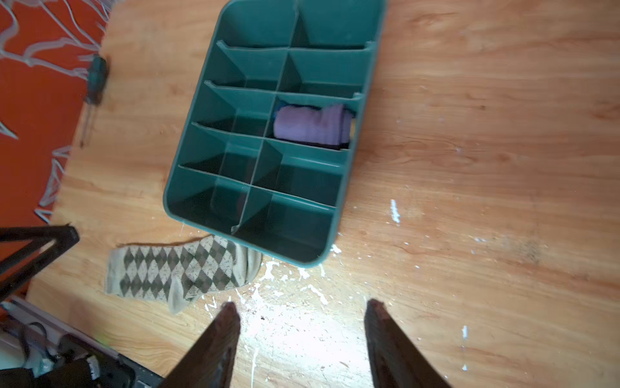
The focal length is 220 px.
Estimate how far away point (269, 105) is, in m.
0.331
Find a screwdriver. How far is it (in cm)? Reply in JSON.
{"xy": [98, 70], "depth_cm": 50.0}
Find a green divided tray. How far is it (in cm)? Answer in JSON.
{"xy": [257, 189], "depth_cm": 28.8}
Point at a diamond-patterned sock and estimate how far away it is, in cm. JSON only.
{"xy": [171, 274], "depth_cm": 35.4}
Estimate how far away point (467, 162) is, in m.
0.264
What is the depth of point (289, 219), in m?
0.321
